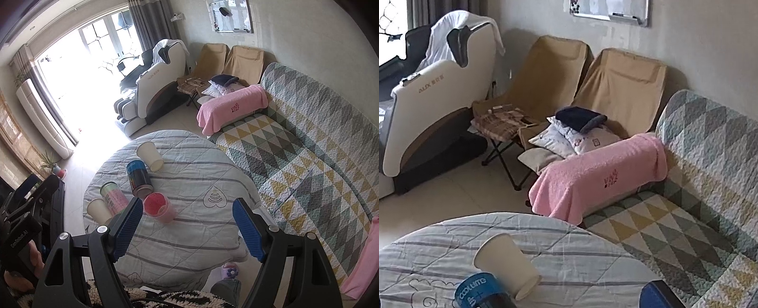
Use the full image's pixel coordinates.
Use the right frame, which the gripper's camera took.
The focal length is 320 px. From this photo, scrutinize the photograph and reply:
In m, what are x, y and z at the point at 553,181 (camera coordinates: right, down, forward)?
(-0.053, 0.096, 1.105)

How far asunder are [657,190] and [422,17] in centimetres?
222.9

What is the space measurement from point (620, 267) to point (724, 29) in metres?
1.252

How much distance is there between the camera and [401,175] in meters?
1.744

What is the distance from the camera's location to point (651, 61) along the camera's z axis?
1.570m

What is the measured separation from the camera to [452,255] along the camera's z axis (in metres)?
0.495

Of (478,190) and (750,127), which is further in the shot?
(478,190)

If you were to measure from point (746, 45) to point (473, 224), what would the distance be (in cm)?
133.8

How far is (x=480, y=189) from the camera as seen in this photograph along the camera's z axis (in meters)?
1.938

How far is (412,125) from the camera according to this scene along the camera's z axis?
165.0 centimetres

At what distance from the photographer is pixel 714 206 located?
1238mm

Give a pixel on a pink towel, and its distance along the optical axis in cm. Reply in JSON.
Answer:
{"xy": [596, 174], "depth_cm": 113.7}

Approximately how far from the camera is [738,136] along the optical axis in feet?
3.942

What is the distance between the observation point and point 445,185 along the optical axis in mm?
1933

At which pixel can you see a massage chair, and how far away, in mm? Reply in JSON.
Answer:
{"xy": [422, 110], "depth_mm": 1681}

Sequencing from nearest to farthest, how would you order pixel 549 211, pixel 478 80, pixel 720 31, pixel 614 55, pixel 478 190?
pixel 549 211 < pixel 720 31 < pixel 614 55 < pixel 478 190 < pixel 478 80

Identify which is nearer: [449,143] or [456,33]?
[456,33]

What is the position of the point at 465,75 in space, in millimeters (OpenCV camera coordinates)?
(-644, -515, 1928)

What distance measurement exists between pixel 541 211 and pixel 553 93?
1.115 m
